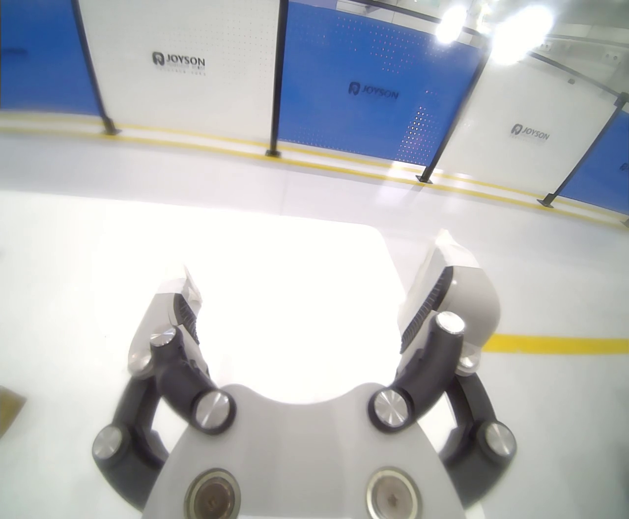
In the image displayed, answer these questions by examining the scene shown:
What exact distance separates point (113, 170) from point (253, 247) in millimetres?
1878

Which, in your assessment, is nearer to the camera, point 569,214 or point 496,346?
point 496,346

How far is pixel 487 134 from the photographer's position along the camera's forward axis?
1969mm

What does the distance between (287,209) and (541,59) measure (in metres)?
2.183

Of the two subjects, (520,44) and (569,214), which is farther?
(569,214)

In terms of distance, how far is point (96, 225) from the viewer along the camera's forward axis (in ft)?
1.252

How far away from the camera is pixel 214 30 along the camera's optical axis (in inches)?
60.63

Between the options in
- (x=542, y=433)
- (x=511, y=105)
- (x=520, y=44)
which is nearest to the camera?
(x=542, y=433)

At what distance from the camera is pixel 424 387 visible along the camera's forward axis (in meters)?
0.065

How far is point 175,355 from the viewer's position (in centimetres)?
7.5

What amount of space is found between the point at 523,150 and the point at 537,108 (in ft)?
1.209

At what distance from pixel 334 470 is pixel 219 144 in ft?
7.812

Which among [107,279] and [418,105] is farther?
[418,105]

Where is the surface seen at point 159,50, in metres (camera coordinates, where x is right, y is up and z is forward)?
(-1.103, 1.442, 1.611)

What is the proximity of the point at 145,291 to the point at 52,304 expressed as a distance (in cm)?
10.9

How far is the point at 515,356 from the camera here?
110.9 centimetres

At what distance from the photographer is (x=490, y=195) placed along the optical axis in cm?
227.0

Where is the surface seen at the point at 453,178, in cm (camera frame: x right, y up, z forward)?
(138.9, 69.3, 228.5)

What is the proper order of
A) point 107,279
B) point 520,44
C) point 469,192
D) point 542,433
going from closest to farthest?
point 107,279, point 542,433, point 520,44, point 469,192

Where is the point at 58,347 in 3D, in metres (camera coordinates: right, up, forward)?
(-0.283, -0.110, 0.242)

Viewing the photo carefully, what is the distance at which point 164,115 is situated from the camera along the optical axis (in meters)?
1.936

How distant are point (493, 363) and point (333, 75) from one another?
2055 mm

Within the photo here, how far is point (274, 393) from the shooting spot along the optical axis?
24.9 centimetres
